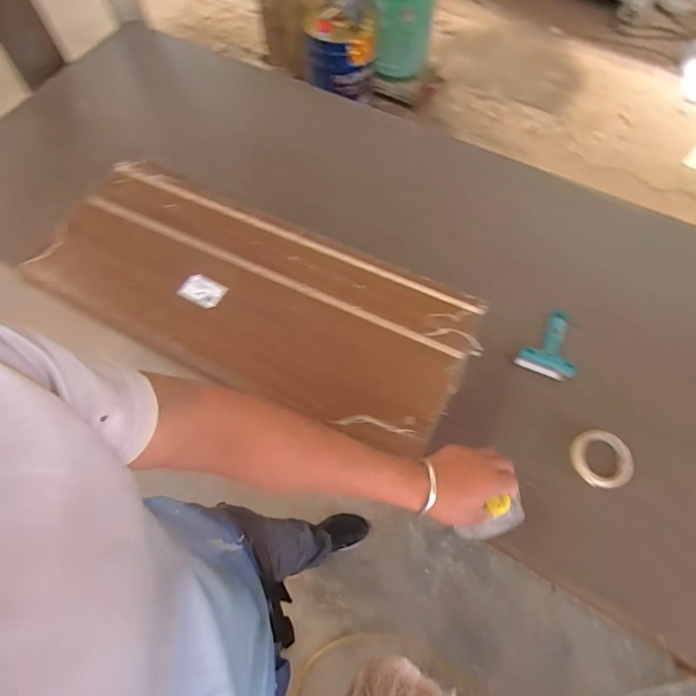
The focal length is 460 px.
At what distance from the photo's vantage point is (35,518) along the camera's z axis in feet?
0.747

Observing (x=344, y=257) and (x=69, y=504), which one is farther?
(x=344, y=257)

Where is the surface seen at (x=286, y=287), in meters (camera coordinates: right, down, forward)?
(-0.098, -0.094, 0.717)

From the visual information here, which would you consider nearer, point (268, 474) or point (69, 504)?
point (69, 504)

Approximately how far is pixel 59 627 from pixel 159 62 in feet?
4.703

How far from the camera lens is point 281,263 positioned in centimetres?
73.3

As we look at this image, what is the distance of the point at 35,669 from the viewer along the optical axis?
0.204 meters

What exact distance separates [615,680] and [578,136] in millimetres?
1918

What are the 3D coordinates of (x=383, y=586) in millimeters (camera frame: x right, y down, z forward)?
(102, 689, 1310)

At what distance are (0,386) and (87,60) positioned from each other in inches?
55.43

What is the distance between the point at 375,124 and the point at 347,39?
697mm

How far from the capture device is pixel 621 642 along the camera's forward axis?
123.5cm

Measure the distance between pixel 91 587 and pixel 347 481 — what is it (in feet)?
0.943

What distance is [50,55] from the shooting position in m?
1.274

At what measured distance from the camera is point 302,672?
116.9 centimetres

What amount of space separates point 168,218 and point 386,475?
57.5cm

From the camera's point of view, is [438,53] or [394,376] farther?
[438,53]

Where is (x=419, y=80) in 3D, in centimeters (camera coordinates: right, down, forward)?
(32.0, -120.1, 208.8)

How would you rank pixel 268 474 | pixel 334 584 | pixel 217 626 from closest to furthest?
pixel 217 626 → pixel 268 474 → pixel 334 584

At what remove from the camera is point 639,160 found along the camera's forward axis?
195.6 cm

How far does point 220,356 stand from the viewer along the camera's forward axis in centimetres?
66.3

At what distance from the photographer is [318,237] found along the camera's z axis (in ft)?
2.471

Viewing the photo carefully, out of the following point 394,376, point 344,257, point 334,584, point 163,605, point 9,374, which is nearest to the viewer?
point 9,374
